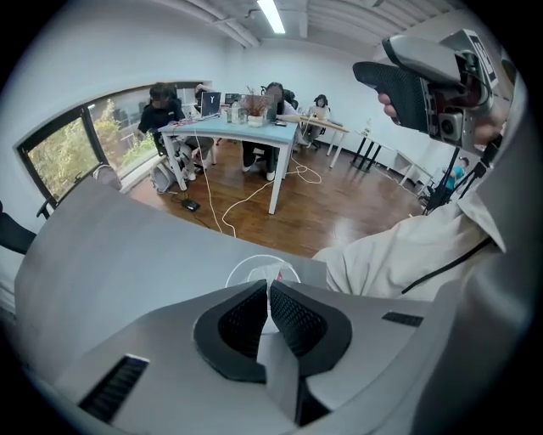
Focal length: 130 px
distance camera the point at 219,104 about 1.07 m
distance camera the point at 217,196 about 1.37 m
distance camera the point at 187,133 about 0.83 m
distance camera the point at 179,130 about 0.80 m
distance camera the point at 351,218 about 1.45 m
